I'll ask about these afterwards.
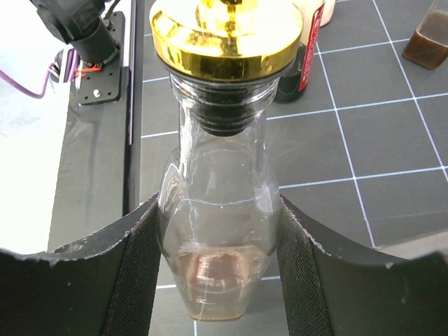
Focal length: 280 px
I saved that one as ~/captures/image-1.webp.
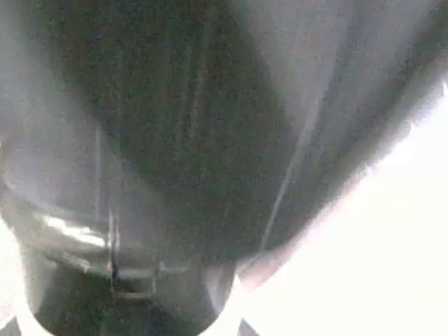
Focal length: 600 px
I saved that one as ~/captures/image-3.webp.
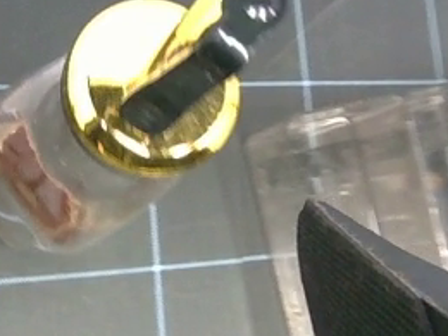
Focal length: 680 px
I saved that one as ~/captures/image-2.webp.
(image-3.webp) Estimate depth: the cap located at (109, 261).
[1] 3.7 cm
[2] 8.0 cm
[2]
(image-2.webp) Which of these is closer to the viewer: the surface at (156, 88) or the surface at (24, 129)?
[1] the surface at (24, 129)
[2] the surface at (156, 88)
[2]
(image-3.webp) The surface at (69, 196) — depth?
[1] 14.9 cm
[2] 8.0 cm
[2]
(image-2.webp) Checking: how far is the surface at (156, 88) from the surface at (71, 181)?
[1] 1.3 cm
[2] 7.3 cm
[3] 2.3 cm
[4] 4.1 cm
[2]
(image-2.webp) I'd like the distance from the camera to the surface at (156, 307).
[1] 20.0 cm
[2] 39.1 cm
[2]
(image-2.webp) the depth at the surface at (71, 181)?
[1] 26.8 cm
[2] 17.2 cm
[2]
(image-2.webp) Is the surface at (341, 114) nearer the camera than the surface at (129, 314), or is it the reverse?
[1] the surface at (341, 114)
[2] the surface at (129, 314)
[2]
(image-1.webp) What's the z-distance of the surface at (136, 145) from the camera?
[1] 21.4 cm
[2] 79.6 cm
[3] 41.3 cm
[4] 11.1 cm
[3]
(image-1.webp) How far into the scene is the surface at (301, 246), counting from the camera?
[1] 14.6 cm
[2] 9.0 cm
[2]
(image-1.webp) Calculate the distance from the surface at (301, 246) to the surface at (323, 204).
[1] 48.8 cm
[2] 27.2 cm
[2]
